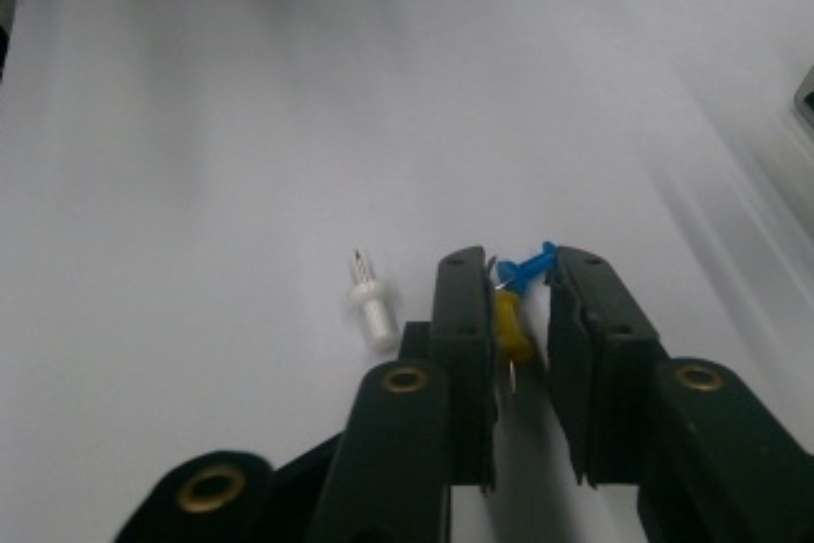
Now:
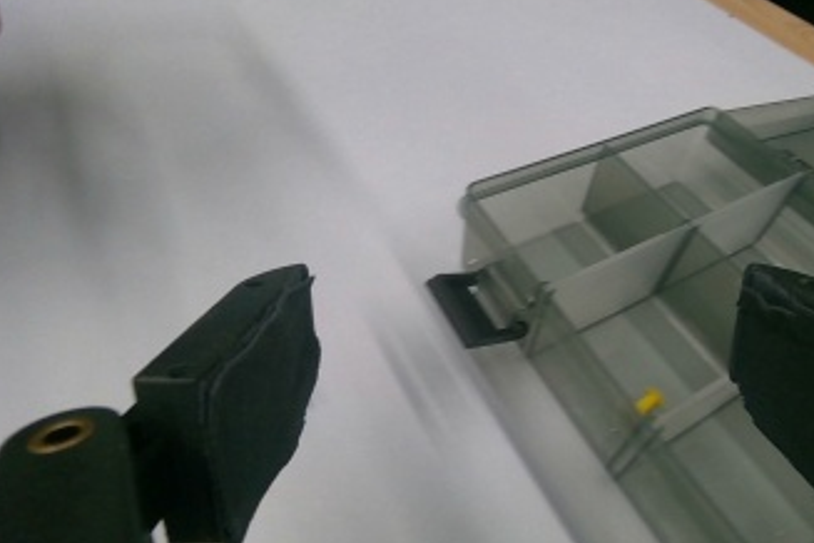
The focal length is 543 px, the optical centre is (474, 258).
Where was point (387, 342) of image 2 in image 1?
[676, 199]
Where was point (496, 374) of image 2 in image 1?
out of view
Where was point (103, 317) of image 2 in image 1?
[293, 114]
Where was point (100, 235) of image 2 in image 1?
[293, 15]
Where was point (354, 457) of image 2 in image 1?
hidden
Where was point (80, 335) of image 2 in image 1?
[267, 131]
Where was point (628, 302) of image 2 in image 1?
out of view
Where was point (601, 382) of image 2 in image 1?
out of view
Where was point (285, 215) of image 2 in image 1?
[524, 12]
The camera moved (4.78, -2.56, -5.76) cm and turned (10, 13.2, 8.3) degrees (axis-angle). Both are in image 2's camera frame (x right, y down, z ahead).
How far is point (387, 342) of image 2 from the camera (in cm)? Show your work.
In image 1: (676, 199)
Lens distortion: small
Corrected for the turn = (676, 199) rotated by (-10, -13.2, -8.3) degrees = (539, 277)
Disparity in x = 539 - 387 = 152 px
Pixels from centre = 539 - 474 = 65 px
Depth = (focal length × move right - pixels from centre × move ahead) / disparity = (543 × 4.78 - 65 × (-5.76)) / 152 = (2595.54 - (-374.4)) / 152 = 2969.94 / 152 = 19.5 cm
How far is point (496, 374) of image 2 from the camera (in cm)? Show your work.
In image 1: out of view, so can't triangulate
Depth by eye ≈ 19.0 cm
